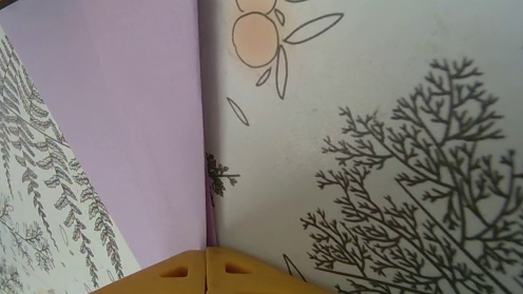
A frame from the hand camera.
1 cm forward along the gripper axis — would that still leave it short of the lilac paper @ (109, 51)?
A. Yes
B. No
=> A
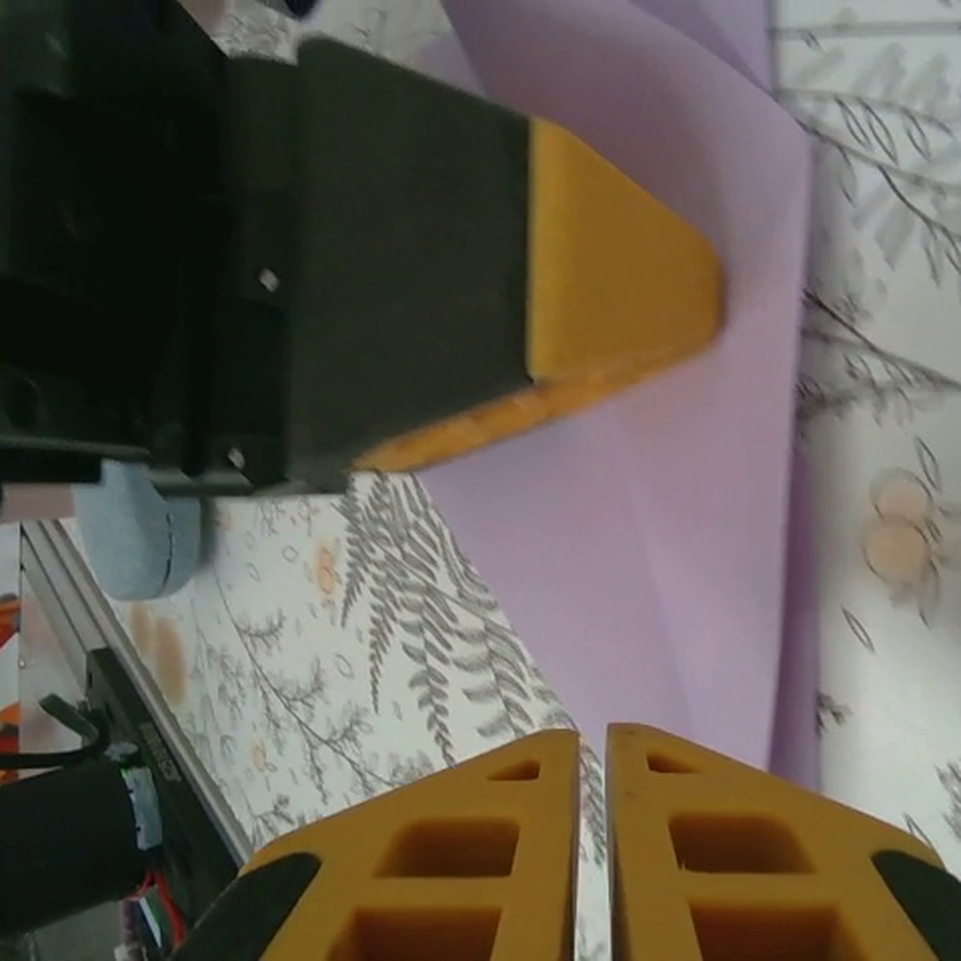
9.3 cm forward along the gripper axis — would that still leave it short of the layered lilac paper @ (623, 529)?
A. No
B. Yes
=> A
